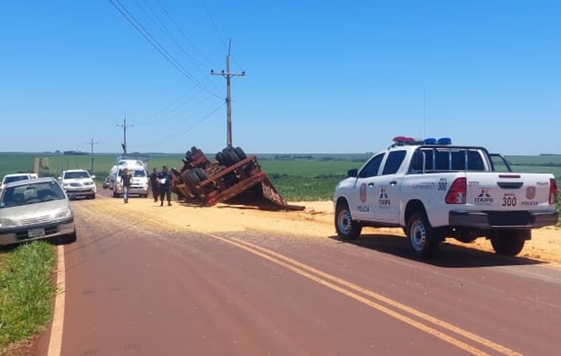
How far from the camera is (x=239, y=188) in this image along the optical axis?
23844 mm

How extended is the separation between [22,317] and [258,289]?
112 inches

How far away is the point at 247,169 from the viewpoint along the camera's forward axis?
2438 centimetres

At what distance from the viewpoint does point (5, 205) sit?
44.3 feet

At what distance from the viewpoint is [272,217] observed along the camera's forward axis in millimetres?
20031

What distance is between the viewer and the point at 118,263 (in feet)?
34.2

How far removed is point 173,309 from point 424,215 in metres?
5.08

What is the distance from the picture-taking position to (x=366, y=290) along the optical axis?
25.4ft

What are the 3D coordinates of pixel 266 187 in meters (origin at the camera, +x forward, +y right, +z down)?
(24.36, -0.57, 0.38)

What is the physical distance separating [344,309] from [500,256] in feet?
17.3

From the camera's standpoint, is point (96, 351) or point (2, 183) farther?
point (2, 183)

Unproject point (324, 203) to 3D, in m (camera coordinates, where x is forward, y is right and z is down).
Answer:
(27.95, 2.05, 1.18)

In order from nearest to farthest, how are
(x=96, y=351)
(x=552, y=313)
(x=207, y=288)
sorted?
(x=96, y=351), (x=552, y=313), (x=207, y=288)

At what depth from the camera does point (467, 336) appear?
5.72 meters

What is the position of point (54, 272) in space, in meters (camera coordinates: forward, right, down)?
(9.65, -3.62, 1.52)

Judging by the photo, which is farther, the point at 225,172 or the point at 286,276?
the point at 225,172

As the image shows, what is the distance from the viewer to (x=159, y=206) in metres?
25.3

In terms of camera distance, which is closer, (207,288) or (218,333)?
(218,333)

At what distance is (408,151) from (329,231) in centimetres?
472

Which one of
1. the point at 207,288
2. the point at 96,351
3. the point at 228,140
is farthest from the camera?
the point at 228,140

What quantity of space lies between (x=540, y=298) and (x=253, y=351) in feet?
13.0

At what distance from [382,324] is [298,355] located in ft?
4.29

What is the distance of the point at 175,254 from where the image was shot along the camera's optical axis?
450 inches
